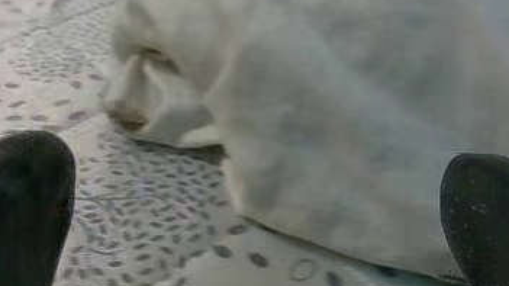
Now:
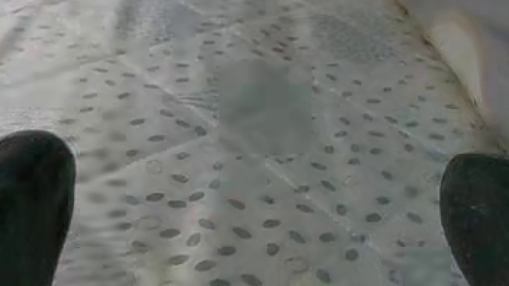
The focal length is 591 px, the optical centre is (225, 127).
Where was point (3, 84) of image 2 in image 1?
[75, 12]
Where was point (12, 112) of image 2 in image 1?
[87, 35]
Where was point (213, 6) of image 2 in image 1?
out of view
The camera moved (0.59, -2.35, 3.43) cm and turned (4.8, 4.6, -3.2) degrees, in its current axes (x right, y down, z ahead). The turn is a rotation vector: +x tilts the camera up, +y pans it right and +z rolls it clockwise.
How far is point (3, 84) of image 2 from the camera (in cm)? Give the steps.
In image 1: (75, 12)
Lens distortion: small
With the camera's turn undone = (75, 12) rotated by (-4.8, -4.6, 3.2) degrees = (31, 51)
Shift in y = 51 - 84 = -33 px
Pixels from centre = 51 - 127 = -76 px
Depth = (focal length · move down - pixels from centre · move ahead) / shift = (591 · (-2.35) - (-76) · 3.43) / (-33) = (-1388.85 - (-260.68)) / (-33) = -1128.17 / (-33) = 34.2 cm
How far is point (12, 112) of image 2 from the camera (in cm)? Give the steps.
In image 1: (87, 35)
Lens distortion: small
With the camera's turn undone = (87, 35) rotated by (-4.8, -4.6, 3.2) degrees = (42, 75)
Shift in y = 75 - 112 = -37 px
Pixels from centre = 75 - 127 = -52 px
Depth = (focal length · move down - pixels from centre · move ahead) / shift = (591 · (-2.35) - (-52) · 3.43) / (-37) = (-1388.85 - (-178.36)) / (-37) = -1210.49 / (-37) = 32.7 cm
